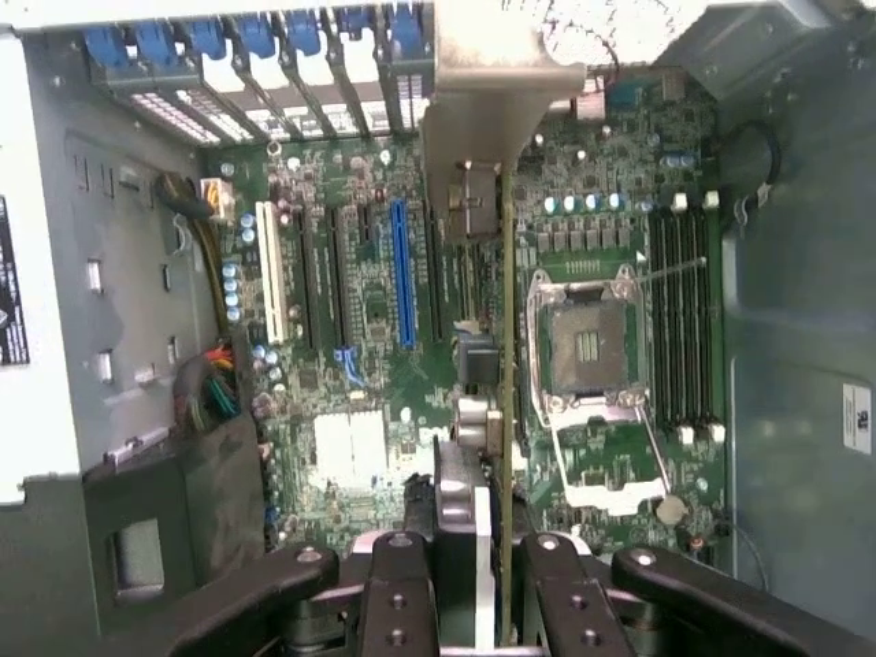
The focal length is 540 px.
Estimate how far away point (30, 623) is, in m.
0.207
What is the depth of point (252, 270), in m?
0.341
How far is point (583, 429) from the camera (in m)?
0.355
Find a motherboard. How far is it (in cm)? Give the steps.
Location: (353, 293)
Opposite edges: (253, 358), (720, 301)
Size in pixels = sqrt((720 - 253)**2 + (358 - 301)**2) = 470 px
Physical size ~ 30.4 cm
Depth = focal length * physical size / size in pixels = 540 * 30.4 / 470 = 34.9 cm
